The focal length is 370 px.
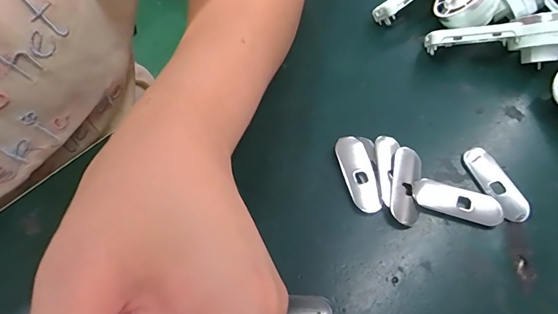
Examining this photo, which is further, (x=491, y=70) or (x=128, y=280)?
(x=491, y=70)

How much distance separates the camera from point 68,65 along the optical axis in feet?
0.68

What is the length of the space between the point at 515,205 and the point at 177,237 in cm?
20.1

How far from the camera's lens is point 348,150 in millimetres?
232

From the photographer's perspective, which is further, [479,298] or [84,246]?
[479,298]

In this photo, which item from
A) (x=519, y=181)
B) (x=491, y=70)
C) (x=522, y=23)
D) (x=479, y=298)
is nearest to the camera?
(x=479, y=298)

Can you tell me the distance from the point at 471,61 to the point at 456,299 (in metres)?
0.18

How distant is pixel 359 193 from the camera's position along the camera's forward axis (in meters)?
0.22

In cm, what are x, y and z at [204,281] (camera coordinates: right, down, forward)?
(-1.9, 3.2, 9.5)

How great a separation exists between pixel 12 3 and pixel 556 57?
1.053 feet

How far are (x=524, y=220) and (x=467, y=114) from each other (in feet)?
0.26

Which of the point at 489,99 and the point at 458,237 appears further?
the point at 489,99

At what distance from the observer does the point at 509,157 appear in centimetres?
23.3

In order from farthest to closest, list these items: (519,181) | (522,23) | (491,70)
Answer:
(491,70) > (522,23) > (519,181)

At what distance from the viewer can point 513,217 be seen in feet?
0.69

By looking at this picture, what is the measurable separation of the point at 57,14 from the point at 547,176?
11.55 inches

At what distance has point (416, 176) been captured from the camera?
0.738 feet

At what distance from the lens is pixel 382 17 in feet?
0.92

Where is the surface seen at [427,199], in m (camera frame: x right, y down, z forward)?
(0.087, 0.025, 0.215)

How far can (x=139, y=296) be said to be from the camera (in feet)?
0.33

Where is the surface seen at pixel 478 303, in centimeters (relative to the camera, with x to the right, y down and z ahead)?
(10.4, 7.6, 19.1)

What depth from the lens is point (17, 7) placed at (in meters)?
0.17

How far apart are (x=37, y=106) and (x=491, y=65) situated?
0.31 meters
